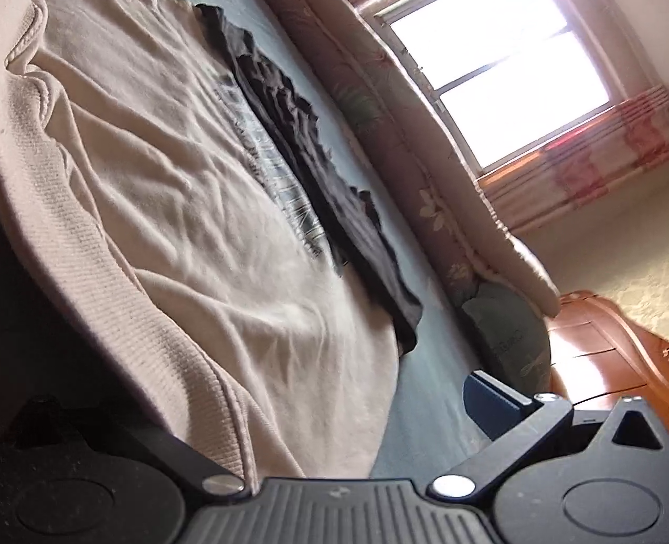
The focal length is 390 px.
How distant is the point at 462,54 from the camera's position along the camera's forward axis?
7.786 feet

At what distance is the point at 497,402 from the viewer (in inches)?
4.07

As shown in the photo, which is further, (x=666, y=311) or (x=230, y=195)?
(x=666, y=311)

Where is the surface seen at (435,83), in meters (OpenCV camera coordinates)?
(0.711, -1.335, 2.482)

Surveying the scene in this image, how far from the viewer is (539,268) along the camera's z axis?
1118mm

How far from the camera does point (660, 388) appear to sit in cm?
82.3

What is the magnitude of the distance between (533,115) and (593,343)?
1842 millimetres

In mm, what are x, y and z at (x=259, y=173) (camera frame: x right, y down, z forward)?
(-62, -82, 315)

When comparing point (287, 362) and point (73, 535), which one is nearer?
point (73, 535)

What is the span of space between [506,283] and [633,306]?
930 millimetres

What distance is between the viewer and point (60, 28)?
15.8 cm

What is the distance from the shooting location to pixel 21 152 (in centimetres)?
8.2

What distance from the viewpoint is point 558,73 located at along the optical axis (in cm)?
222.4

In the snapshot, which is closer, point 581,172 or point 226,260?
point 226,260

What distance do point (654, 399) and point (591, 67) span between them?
2.498 meters

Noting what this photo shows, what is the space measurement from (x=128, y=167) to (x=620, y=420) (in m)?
0.218

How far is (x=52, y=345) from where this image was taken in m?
0.100

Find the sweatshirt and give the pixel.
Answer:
(185,183)
